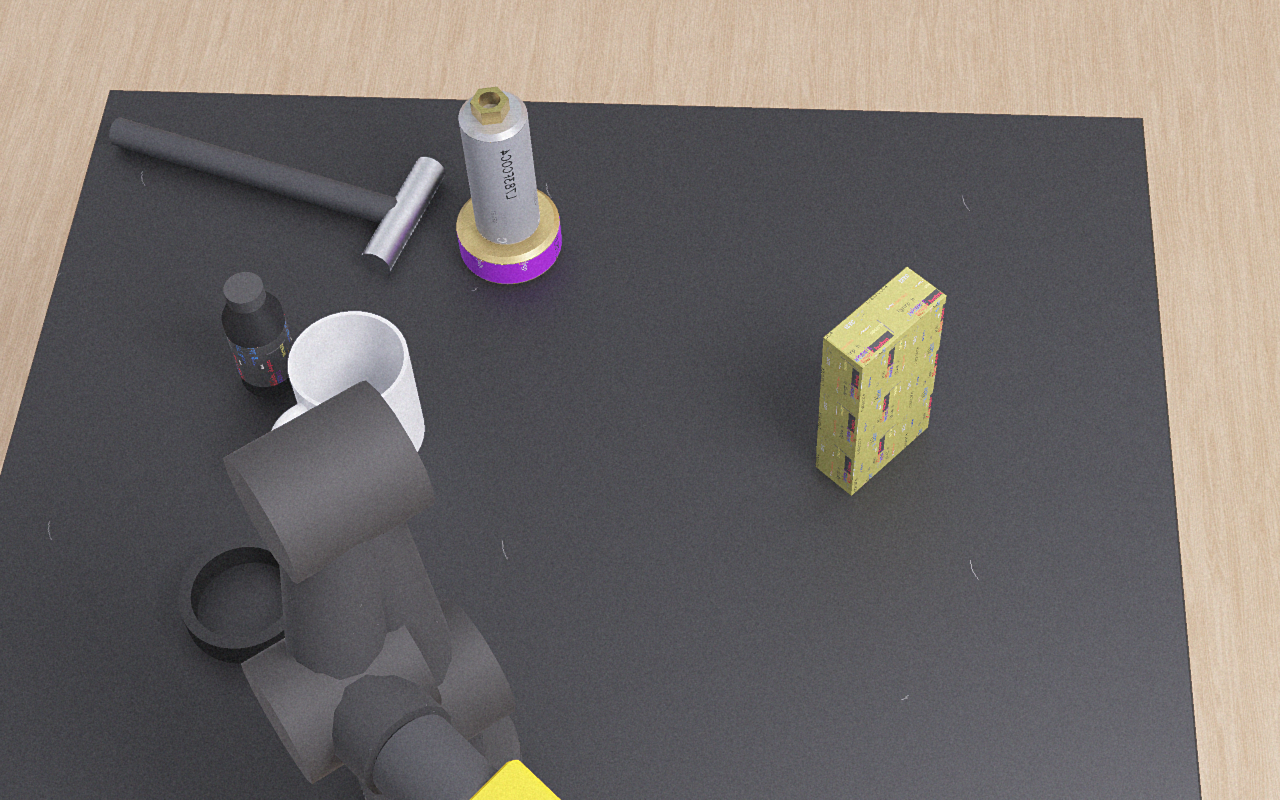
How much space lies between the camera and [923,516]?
157.0cm

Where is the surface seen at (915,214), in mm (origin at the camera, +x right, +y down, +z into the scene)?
(230, -155, 1733)

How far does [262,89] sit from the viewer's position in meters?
2.984

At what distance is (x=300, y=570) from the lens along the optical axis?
120.3 cm

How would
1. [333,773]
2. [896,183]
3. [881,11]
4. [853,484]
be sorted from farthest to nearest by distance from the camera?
[881,11] → [896,183] → [853,484] → [333,773]

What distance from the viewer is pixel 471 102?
1.577 m

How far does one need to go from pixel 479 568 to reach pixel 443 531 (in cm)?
4.4

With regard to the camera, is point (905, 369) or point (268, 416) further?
point (268, 416)

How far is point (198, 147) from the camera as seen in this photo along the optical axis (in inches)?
69.73

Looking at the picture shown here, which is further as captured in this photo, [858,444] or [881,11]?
[881,11]

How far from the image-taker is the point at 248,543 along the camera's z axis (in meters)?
1.551

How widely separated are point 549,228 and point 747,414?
22.9cm

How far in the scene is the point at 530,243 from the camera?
5.534 ft

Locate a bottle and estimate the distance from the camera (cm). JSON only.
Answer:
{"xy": [257, 335], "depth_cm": 158.7}

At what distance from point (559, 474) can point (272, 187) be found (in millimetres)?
377

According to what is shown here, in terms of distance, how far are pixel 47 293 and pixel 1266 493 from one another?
1.607 meters

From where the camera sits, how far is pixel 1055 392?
162.8 centimetres

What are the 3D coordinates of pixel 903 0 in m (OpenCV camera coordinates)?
(0.386, -0.585, 3.035)

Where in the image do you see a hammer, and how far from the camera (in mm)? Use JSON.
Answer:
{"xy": [300, 185], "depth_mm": 1746}
